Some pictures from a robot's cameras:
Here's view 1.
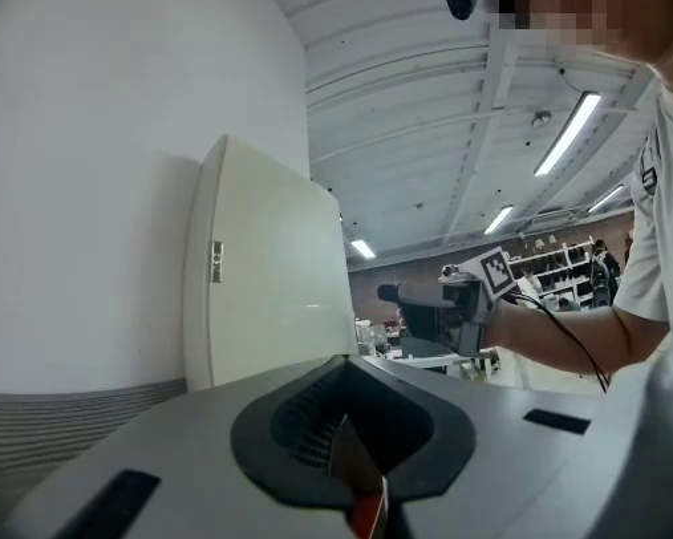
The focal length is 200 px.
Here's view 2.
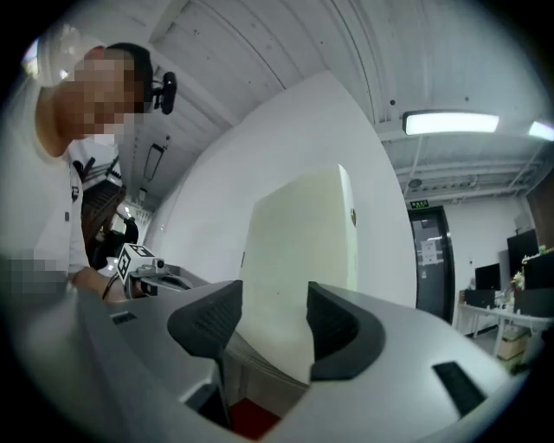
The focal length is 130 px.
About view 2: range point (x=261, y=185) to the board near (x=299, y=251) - 364mm
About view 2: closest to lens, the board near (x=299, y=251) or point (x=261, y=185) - the board near (x=299, y=251)
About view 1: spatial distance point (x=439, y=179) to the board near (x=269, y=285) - 2905mm
